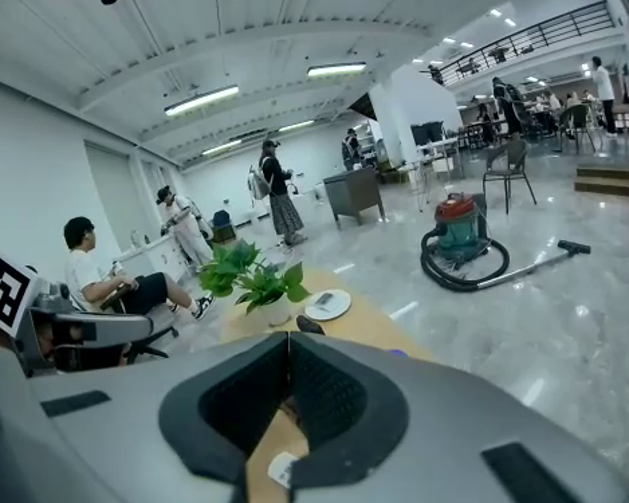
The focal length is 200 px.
Question: At what distance from the camera does pixel (271, 330) appear, in meters?
Answer: Roughly 0.63m.

Question: Would you say pixel (310, 258) sits under 1.2m away from the camera?
Answer: No.

Question: Let me check the distance from pixel (276, 321) to pixel (310, 258). Report lengths in meters.
Answer: Roughly 1.71m.

Question: Quick one: how much further out is pixel (141, 191) than pixel (415, 262), in meters?
Answer: Roughly 1.36m.

Question: Checking: how far is pixel (188, 215) from my camera right now, in meters?
Answer: Roughly 2.63m.

Question: how far is it pixel (271, 330) to pixel (305, 199)
Report lengths in meters.
Answer: Roughly 3.61m.

